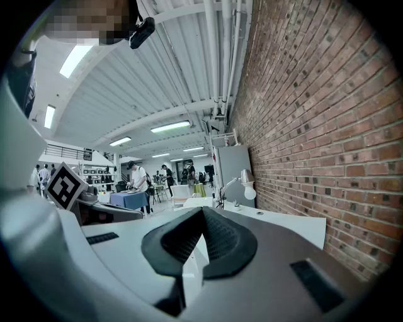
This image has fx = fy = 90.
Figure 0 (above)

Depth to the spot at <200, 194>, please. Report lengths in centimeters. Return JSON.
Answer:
{"value_cm": 369}
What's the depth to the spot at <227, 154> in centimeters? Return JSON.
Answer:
{"value_cm": 152}
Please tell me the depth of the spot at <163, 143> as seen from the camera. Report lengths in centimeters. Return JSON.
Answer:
{"value_cm": 438}
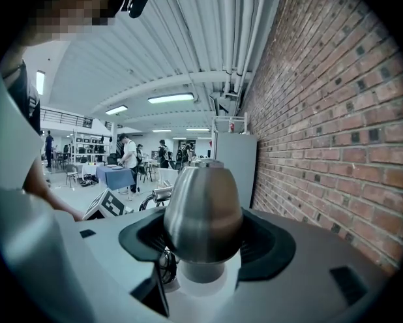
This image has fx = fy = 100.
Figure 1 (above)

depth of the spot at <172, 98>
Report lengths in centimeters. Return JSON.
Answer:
{"value_cm": 205}
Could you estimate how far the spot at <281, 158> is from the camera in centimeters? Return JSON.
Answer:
{"value_cm": 66}
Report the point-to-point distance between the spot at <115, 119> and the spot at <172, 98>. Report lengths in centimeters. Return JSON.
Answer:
{"value_cm": 402}
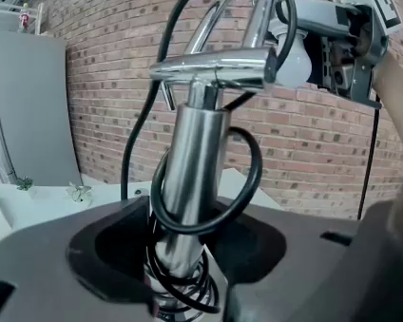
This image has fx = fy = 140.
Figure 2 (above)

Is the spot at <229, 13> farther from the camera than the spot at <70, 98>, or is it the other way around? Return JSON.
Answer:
{"value": "spot at <70, 98>"}
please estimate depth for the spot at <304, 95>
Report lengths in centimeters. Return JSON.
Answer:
{"value_cm": 58}
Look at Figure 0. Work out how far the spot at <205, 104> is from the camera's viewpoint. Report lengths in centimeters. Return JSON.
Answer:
{"value_cm": 216}
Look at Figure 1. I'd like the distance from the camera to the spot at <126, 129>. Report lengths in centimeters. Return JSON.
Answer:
{"value_cm": 440}
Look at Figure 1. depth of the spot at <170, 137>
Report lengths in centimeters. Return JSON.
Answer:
{"value_cm": 415}
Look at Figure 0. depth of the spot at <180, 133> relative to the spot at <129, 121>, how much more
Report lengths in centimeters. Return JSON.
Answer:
{"value_cm": 157}
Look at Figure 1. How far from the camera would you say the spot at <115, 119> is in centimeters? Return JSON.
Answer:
{"value_cm": 376}
